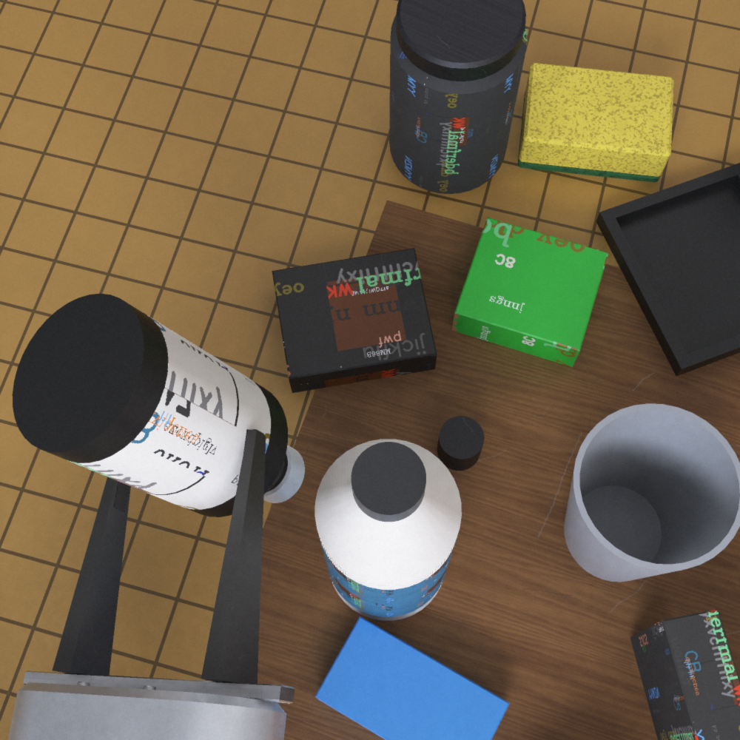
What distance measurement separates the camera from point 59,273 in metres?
0.653

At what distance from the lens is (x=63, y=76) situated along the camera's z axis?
0.704 m

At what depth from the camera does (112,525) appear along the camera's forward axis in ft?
1.563

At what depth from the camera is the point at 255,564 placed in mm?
441

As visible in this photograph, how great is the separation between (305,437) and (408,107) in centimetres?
19.7

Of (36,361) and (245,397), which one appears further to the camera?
(245,397)

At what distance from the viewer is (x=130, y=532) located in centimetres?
59.5

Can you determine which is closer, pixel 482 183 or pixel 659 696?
pixel 659 696

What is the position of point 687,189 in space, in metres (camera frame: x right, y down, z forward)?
(0.196, -0.112, 0.654)

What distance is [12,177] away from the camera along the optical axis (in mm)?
677

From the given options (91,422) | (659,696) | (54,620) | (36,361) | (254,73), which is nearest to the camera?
(91,422)

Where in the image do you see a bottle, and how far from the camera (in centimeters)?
(147, 408), 40.7 centimeters

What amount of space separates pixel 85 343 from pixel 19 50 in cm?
37.7

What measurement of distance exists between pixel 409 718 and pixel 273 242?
11.62 inches

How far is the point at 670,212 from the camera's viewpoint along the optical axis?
65.9cm

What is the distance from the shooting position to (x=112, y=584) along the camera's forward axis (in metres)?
0.473

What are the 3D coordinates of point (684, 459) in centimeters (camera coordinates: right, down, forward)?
(16.0, 4.6, 53.8)

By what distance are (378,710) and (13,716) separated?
183mm
